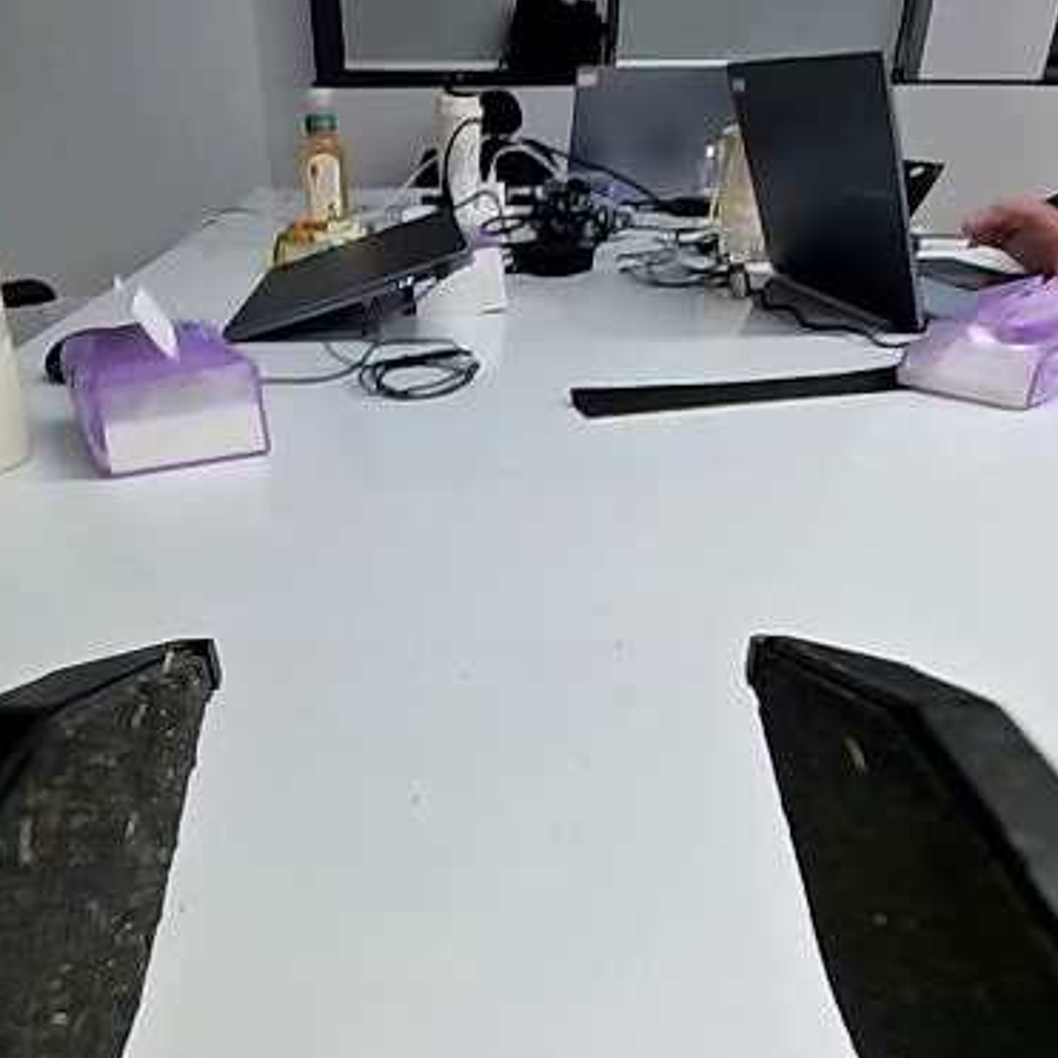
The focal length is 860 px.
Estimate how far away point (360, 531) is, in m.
0.445
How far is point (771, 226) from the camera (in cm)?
100.7
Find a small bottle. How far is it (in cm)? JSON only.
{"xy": [326, 161], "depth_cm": 115.1}
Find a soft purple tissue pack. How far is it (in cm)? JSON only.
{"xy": [1002, 340], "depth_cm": 61.6}
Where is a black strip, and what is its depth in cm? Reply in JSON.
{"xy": [728, 394], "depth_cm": 64.4}
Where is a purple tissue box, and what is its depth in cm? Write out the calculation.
Position in the image: (169, 400)
Edge pixels: (72, 397), (254, 365)
Apparent size = √((254 - 72)² + (397 - 365)²) = 185 px
Physical size ≈ 10.4 cm
Distance from the camera = focal length · physical size / apparent size = 860 · 10.4 / 185 = 48.3 cm
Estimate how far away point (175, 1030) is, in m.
0.210
